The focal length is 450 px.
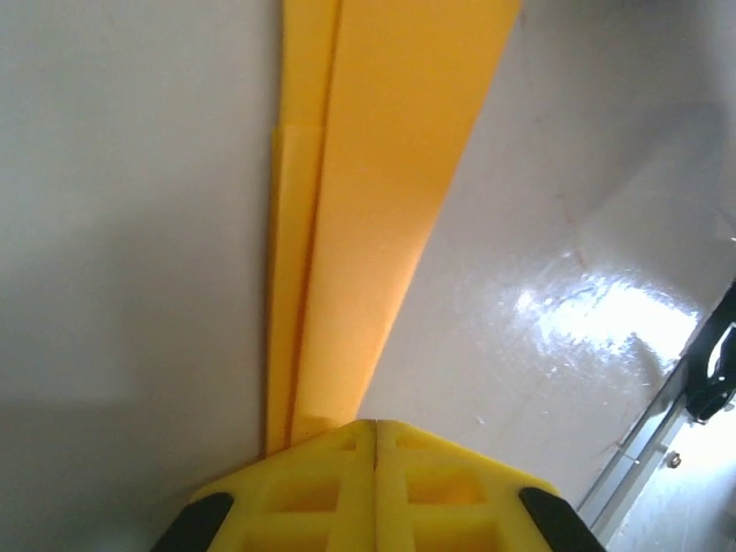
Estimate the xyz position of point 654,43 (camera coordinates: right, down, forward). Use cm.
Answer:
(8.7, -7.1, 13.7)

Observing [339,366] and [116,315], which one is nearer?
[116,315]

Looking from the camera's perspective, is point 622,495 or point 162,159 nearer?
point 162,159

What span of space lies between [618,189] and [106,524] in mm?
160

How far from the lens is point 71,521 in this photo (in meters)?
0.068

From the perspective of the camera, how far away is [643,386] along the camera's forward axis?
21.6cm

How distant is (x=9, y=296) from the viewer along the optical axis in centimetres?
5.6

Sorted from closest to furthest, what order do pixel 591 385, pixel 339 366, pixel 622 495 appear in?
pixel 339 366 → pixel 591 385 → pixel 622 495

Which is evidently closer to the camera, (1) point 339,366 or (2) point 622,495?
(1) point 339,366

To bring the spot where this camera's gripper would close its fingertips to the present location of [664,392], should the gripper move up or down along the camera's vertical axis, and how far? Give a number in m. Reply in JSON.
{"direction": "down", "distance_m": 0.028}

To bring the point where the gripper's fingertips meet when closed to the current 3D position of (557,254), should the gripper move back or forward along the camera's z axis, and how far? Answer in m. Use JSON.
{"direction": "forward", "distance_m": 0.040}

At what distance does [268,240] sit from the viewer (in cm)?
7.5

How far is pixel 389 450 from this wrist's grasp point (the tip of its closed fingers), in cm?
1.8

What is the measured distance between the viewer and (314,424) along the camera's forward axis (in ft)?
0.282

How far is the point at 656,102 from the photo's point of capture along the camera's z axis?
0.484ft

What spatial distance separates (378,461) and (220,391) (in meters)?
0.029

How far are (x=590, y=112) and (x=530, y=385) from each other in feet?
0.276

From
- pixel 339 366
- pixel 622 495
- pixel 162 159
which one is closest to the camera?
pixel 162 159

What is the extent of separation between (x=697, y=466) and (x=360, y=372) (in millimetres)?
367

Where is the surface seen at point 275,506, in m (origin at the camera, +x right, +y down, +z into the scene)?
(-0.014, 0.034, 0.067)

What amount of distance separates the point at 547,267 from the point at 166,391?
107mm

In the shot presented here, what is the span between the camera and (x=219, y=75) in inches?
2.52

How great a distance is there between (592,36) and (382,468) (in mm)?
118

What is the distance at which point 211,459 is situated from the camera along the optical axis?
80 millimetres

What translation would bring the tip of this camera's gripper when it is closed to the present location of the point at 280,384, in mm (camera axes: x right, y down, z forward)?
(-17, -15, -12)

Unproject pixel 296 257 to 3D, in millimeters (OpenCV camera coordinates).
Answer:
(-12, -3, 76)

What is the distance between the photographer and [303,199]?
0.074m
